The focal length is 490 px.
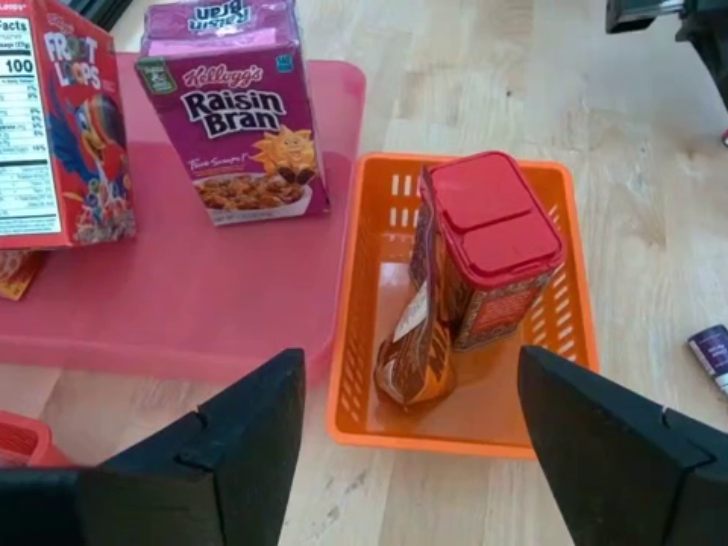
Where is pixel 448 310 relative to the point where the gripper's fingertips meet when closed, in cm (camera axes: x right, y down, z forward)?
(3.0, -0.2, 12.5)

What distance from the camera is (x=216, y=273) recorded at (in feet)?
0.966

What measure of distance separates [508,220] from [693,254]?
0.535 feet

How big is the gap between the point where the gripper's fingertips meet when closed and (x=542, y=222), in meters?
0.126

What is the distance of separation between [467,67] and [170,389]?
31.0 centimetres

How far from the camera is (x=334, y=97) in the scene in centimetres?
30.5

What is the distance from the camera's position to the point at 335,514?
230mm

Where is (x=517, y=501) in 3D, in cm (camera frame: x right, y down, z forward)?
(7.3, 10.8, 23.1)

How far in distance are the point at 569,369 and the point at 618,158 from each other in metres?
0.293

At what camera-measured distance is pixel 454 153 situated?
33.7 cm

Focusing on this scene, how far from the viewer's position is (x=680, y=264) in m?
0.292

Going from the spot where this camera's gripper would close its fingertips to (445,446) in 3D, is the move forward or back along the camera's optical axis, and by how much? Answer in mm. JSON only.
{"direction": "forward", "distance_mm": 91}

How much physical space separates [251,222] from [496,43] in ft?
0.810

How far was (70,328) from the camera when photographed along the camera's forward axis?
0.278m

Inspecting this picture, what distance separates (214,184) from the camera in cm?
27.4

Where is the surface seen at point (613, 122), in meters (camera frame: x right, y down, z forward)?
(0.178, -0.107, 0.349)

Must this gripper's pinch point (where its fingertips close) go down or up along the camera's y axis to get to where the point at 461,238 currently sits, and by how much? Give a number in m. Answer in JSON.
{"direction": "up", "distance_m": 0.034}

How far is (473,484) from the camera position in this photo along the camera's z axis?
235 millimetres

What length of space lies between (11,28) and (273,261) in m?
0.166

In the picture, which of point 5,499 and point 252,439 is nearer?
point 5,499

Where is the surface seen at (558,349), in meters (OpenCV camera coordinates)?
(0.093, 0.036, 0.233)

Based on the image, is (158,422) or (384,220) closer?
(158,422)

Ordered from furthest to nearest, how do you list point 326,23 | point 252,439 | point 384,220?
1. point 326,23
2. point 384,220
3. point 252,439

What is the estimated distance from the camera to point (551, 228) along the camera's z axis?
211mm

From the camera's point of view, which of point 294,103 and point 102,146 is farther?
point 102,146

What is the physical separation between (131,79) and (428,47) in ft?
0.727

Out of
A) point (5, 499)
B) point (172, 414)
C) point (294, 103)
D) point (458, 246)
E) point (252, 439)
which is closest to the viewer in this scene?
point (5, 499)
